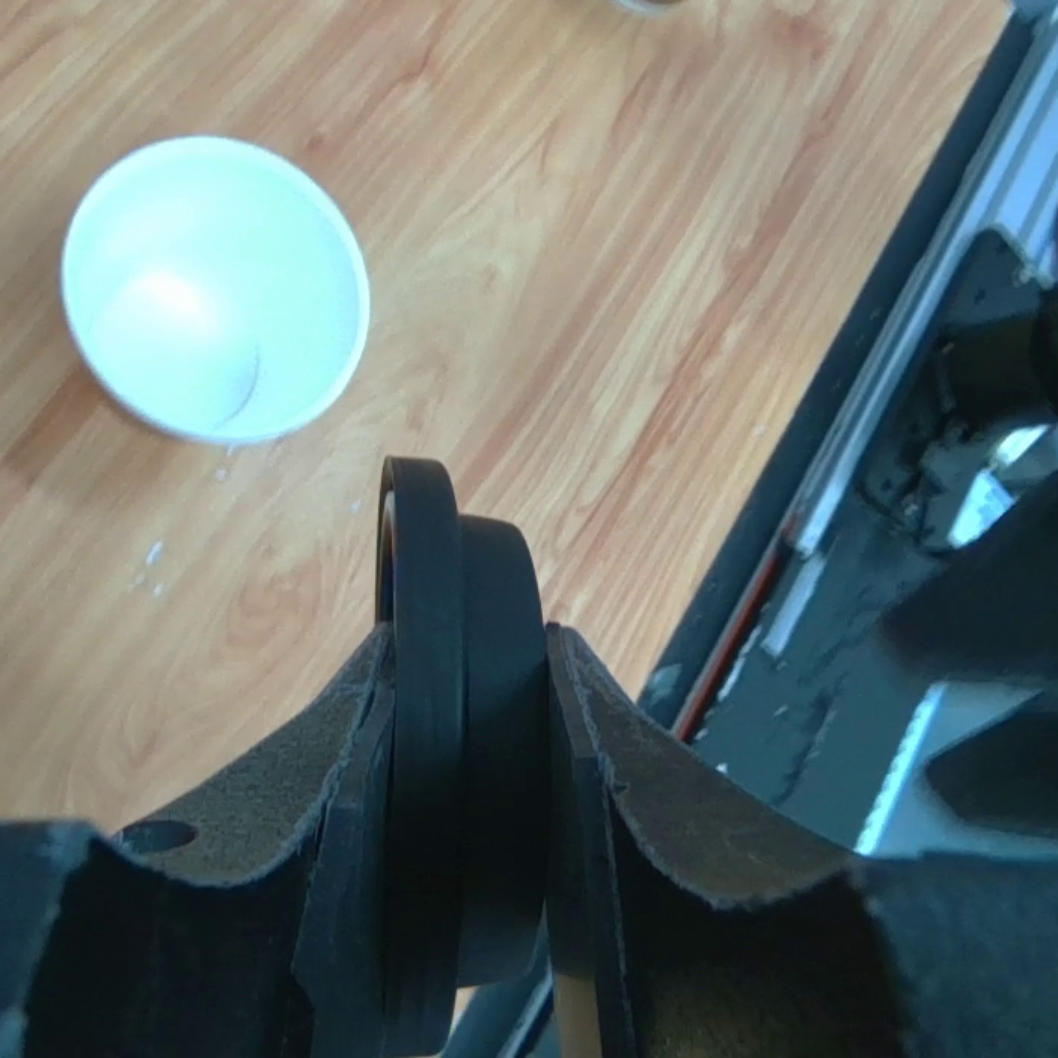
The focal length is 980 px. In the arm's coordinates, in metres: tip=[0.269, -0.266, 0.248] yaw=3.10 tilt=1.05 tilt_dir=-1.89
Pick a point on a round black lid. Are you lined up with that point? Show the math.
Round black lid: pixel (461, 651)
Going straight down, the gripper lands at: (201, 636)
Error right in the picture ≈ -0.013 m (measured parallel to the ground, though from here the point appears right of the landing spot)
Error up in the picture ≈ 0.000 m
Picture right, in the arm's axes = (cos(yaw), sin(yaw)) = (cos(3.10), sin(3.10)) = (-0.999, 0.042)
Picture up, in the arm's axes = (-sin(yaw), cos(yaw)) = (-0.042, -0.999)
Move = error right * picture right + error up * picture up = -0.013 * (-0.999, 0.042) + 0.000 * (-0.042, -0.999) = (0.013, -0.001) m
Goal = tip + move = (0.269, -0.266) + (0.013, -0.001) = (0.282, -0.267) m
Length of the move = sqrt(0.013^2 + (-0.001)^2) = 0.013 m
Lined up (within 0.02 m)? 0.013 < 0.02, so yes
